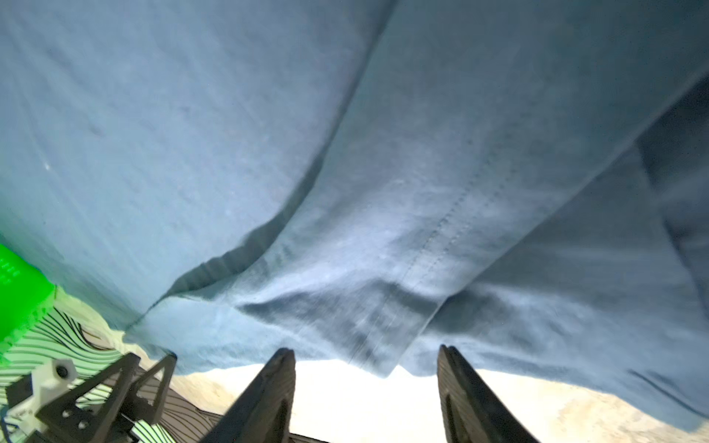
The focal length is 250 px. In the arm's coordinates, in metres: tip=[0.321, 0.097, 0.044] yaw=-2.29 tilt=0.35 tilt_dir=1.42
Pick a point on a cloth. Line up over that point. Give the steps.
Cloth: pixel (476, 222)
Where the gripper would land: (379, 296)
Gap right in the picture ≈ 0.031 m
Gap up in the picture ≈ 0.047 m
Picture right, in the arm's axes = (cos(yaw), sin(yaw)) = (cos(-2.29), sin(-2.29)) = (-0.659, -0.752)
Picture up, in the arm's axes = (-sin(yaw), cos(yaw)) = (0.752, -0.659)
Move = gap right × picture right + gap up × picture up = 0.031 × (-0.659, -0.752) + 0.047 × (0.752, -0.659) = (0.015, -0.054) m
Target = tip + move = (0.321, 0.097) + (0.015, -0.054) = (0.336, 0.043) m
Distance to move = √(0.015² + (-0.054)²) = 0.056 m
Already lined up (within 0.02 m)? 0.056 ≥ 0.02, so no
